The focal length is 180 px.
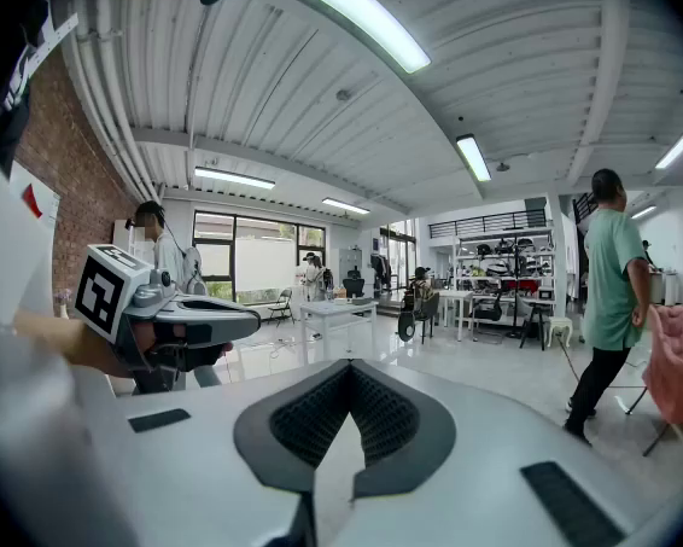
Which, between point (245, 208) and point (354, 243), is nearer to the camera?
point (245, 208)

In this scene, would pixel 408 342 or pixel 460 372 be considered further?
pixel 408 342

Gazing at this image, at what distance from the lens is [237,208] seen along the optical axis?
3.959 meters

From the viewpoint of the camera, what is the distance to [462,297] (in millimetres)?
2511

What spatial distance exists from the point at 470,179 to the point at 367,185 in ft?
6.323

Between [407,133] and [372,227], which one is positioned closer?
[407,133]

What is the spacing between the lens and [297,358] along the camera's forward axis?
2379 mm

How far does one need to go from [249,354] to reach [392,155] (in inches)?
143.84

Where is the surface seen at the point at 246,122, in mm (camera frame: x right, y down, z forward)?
(-1141, -1766, 1656)

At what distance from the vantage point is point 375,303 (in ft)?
7.046

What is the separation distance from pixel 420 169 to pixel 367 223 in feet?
9.844

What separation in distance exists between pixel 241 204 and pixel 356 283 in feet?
10.592

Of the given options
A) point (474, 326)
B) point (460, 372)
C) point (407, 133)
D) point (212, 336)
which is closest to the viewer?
point (212, 336)

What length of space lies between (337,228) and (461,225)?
5024 millimetres

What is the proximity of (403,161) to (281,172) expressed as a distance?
191.4cm

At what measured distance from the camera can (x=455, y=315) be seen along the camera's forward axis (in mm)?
3421

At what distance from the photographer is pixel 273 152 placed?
2.316 m

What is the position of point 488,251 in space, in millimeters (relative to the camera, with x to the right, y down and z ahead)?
(2808, -423, 2871)

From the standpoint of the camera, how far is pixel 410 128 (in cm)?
178.5

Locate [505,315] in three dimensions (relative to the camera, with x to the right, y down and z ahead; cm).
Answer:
(333.4, 87.6, 286.6)

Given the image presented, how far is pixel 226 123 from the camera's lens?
1.598 metres

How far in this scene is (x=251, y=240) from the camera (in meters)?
4.320

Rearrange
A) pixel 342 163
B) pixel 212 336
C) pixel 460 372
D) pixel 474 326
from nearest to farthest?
pixel 212 336 → pixel 460 372 → pixel 342 163 → pixel 474 326
